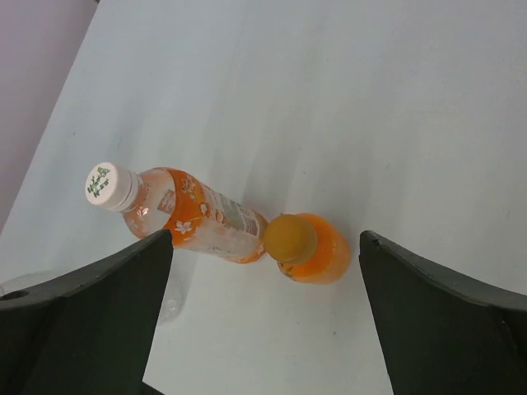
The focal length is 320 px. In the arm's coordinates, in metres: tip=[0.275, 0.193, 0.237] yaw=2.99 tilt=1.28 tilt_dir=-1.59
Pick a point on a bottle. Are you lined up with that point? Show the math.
Bottle: pixel (311, 253)
Where the gripper would land if lowered vertically: (357, 283)
Error right in the picture ≈ -0.014 m
Error up in the picture ≈ 0.015 m
Picture right, in the arm's axes = (cos(yaw), sin(yaw)) = (cos(2.99), sin(2.99)) = (-0.989, 0.151)
Picture up, in the arm's axes = (-sin(yaw), cos(yaw)) = (-0.151, -0.989)
Move = error right × picture right + error up × picture up = -0.014 × (-0.989, 0.151) + 0.015 × (-0.151, -0.989) = (0.012, -0.017) m
New position = tip + move = (0.275, 0.193) + (0.012, -0.017) = (0.287, 0.176) m
Distance to move = √(0.012² + (-0.017)²) = 0.021 m
Lined up (within 0.02 m)? 0.021 ≥ 0.02, so no
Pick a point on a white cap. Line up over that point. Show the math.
White cap: pixel (112, 185)
Where the gripper would land if lowered vertically: (357, 283)
Error right in the picture ≈ -0.104 m
Error up in the picture ≈ 0.043 m
Picture right, in the arm's axes = (cos(yaw), sin(yaw)) = (cos(2.99), sin(2.99)) = (-0.989, 0.151)
Picture up, in the arm's axes = (-sin(yaw), cos(yaw)) = (-0.151, -0.989)
Move = error right × picture right + error up × picture up = -0.104 × (-0.989, 0.151) + 0.043 × (-0.151, -0.989) = (0.096, -0.058) m
New position = tip + move = (0.275, 0.193) + (0.096, -0.058) = (0.371, 0.135) m
Distance to move = √(0.096² + (-0.058)²) = 0.112 m
Lined up before the move (within 0.02 m)? 0.112 ≥ 0.02, so no
